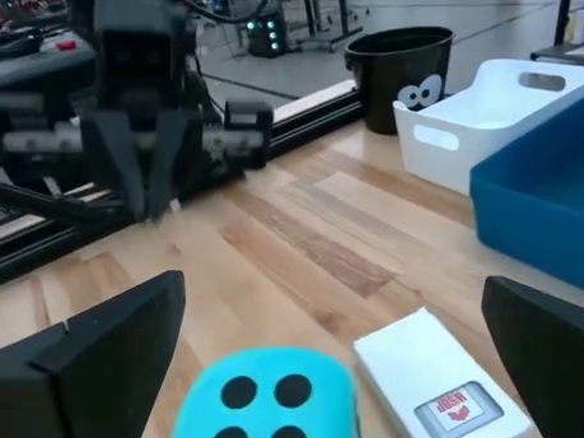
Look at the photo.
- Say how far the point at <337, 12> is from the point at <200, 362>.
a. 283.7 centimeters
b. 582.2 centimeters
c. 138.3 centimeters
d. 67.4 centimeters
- b. 582.2 centimeters
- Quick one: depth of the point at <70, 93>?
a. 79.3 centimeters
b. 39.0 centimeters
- a. 79.3 centimeters
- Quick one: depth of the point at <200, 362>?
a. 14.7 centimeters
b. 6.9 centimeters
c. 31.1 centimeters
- c. 31.1 centimeters
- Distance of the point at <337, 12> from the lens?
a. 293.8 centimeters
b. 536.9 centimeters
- b. 536.9 centimeters
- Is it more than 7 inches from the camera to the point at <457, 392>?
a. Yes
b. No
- a. Yes
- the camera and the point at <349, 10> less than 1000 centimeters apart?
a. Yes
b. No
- a. Yes
